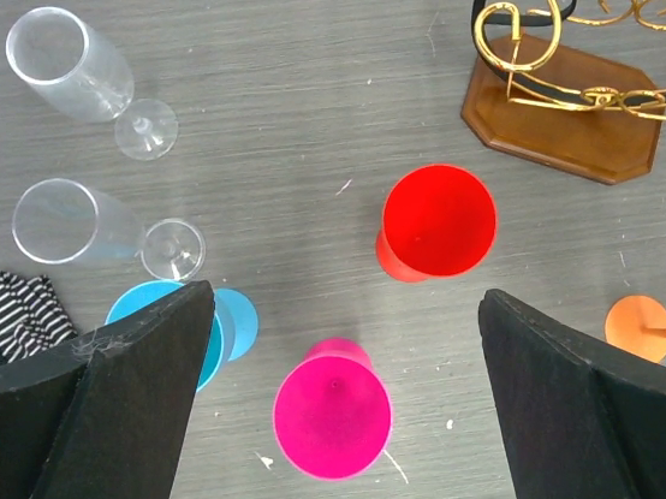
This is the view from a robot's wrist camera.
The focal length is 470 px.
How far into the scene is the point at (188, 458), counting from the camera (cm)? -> about 48.1 centimeters
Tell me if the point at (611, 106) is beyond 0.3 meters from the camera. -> yes
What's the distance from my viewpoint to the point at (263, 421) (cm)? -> about 48.4 centimeters
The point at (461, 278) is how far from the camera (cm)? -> about 49.6 centimeters
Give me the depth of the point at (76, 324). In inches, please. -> about 19.5 inches
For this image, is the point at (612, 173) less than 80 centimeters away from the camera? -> yes
